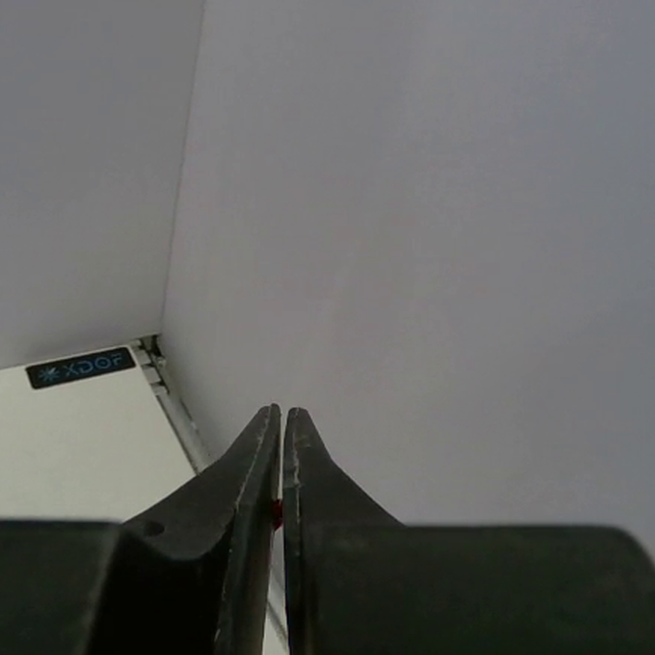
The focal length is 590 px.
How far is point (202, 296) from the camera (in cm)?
58.6
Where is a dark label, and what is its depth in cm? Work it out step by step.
Pixel: (110, 361)
Edges: (29, 378), (132, 356)
Span in the image = √((132 − 29)² + (378 − 356)²) = 105 px
Physical span ≈ 11.0 cm
Distance = focal length × physical span ÷ span in the image = 590 × 11.0 ÷ 105 = 61.8 cm
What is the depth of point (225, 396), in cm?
59.2
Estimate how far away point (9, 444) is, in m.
0.559
